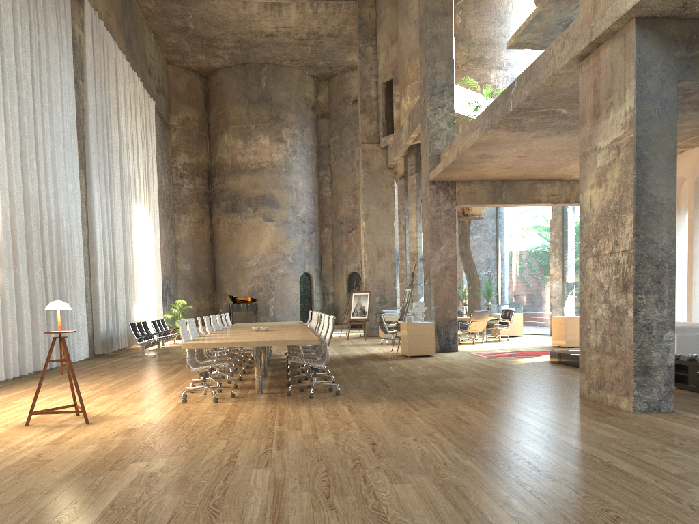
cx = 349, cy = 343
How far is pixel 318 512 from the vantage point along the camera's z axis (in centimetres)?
340

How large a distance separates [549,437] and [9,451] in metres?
4.58

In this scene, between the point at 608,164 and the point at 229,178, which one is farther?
the point at 229,178

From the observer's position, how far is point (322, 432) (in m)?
5.52

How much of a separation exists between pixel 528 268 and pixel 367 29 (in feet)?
63.3

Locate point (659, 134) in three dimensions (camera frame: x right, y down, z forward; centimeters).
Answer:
(302, -204, 586)

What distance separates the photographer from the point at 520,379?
875 cm

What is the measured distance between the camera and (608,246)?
6372 millimetres

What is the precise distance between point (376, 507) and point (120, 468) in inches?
82.7

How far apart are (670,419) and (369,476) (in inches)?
132

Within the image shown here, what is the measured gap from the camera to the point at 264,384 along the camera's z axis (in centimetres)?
895

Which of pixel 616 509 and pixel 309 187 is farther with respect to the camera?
pixel 309 187

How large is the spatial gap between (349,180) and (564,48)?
20.3 meters

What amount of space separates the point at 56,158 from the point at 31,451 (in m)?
9.22

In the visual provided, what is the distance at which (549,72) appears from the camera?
727 cm

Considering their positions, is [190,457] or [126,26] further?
[126,26]

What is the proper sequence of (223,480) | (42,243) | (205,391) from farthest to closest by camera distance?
(42,243)
(205,391)
(223,480)

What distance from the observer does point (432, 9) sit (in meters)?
13.1

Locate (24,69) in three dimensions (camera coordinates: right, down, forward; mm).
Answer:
(-5854, -4931, 10796)

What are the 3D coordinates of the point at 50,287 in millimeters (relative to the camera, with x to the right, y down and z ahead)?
(-5805, -1079, 11660)

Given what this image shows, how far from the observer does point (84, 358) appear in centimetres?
1351

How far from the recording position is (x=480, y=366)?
10684 mm

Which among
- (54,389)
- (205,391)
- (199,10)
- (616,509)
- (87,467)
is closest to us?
(616,509)
